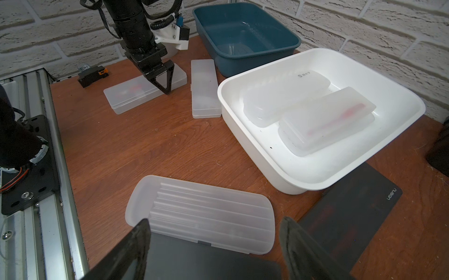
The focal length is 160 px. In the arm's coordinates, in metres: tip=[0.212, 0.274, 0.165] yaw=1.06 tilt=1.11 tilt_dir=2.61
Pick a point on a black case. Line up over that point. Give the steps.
Black case: pixel (206, 257)
Spot straight below the gripper: (213, 247)
Gap right in the image ≈ -0.008 m
Gap up in the image ≈ -0.010 m
Image right, in the arm's axes = (cos(yaw), sin(yaw)) = (cos(1.06), sin(1.06)) = (0.489, 0.872)
Image up, in the arm's axes = (-sin(yaw), cos(yaw)) = (-0.872, 0.489)
Move = gap right * image right + gap up * image up = -0.008 * (0.489, 0.872) + (-0.010) * (-0.872, 0.489) = (0.005, -0.012) m
New position = tip + move = (0.212, 0.274) + (0.005, -0.012) = (0.217, 0.262) m
Length of the move = sqrt(0.005^2 + (-0.012)^2) = 0.013 m
Lined up before moving (within 0.02 m)? 0.013 < 0.02, so yes
